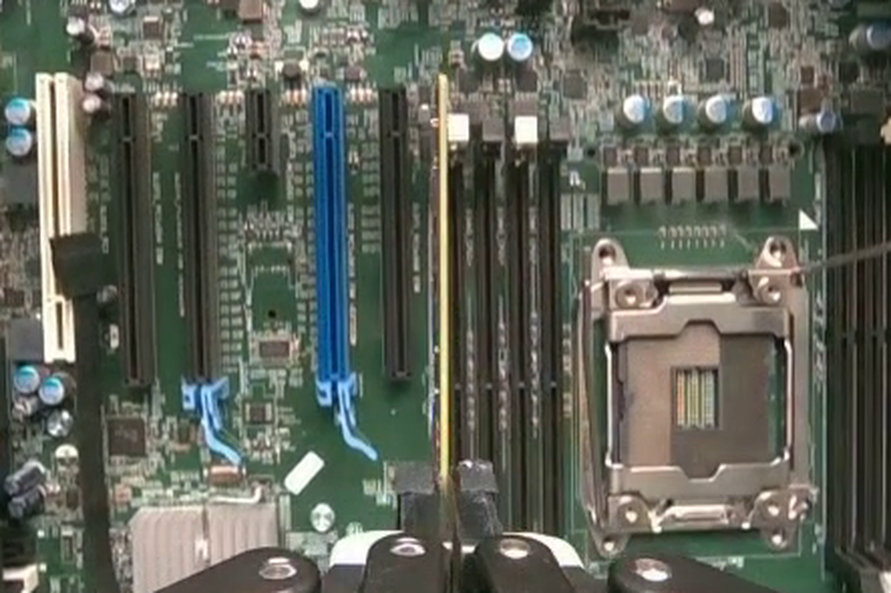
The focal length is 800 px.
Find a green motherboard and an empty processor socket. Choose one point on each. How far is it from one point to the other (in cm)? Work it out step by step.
Green motherboard: at (258, 294), depth: about 25.1 cm
Empty processor socket: at (690, 394), depth: about 25.3 cm
Gap across the image: about 14.2 cm
Depth gap = 25.3 - 25.1 = 0.2 cm
Straight-line distance = sqrt(gap across the image^2 + depth gap^2) = sqrt(14.2^2 + 0.2^2) = 14.2 cm
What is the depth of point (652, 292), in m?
0.251
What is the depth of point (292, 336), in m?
0.251
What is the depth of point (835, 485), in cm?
25.4
